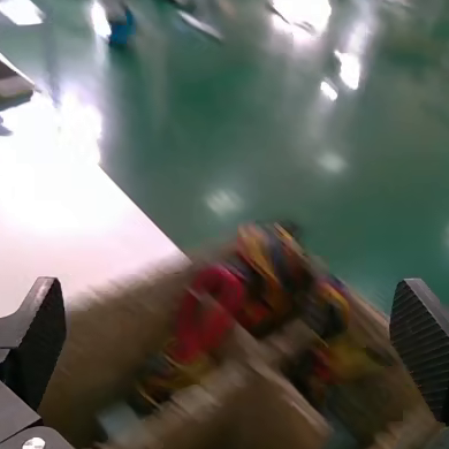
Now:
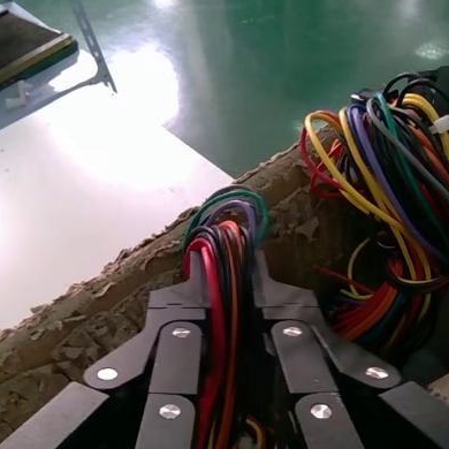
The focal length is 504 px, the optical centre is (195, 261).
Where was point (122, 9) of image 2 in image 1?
[73, 60]
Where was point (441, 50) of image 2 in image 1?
[332, 168]
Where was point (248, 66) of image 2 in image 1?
[177, 141]
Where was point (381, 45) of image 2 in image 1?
[288, 152]
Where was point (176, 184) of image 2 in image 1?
[126, 234]
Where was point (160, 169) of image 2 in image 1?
[115, 220]
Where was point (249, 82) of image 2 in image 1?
[176, 155]
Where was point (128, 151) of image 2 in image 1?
[90, 200]
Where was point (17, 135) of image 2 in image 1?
out of view
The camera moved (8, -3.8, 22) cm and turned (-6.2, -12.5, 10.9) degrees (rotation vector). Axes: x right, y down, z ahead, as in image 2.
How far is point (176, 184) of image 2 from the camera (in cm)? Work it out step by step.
Same point in image 1: (126, 234)
Lens distortion: small
Without the rotation = (126, 234) rotated by (6.2, 12.5, -10.9) degrees = (227, 182)
Parallax in x = 227 - 176 = 51 px
Pixels from centre = 227 - 195 = 32 px
Depth = (focal length × move right - pixels from centre × move ahead) / parallax = (504 × 8 - 32 × 22) / 51 = (4032 - 704) / 51 = 3328 / 51 = 65.3 cm
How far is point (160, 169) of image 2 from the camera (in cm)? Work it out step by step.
Same point in image 1: (115, 220)
Lens distortion: small
Without the rotation = (115, 220) rotated by (6.2, 12.5, -10.9) degrees = (213, 171)
Parallax in x = 213 - 160 = 53 px
Pixels from centre = 213 - 195 = 18 px
Depth = (focal length × move right - pixels from centre × move ahead) / parallax = (504 × 8 - 18 × 22) / 53 = (4032 - 396) / 53 = 3636 / 53 = 68.6 cm
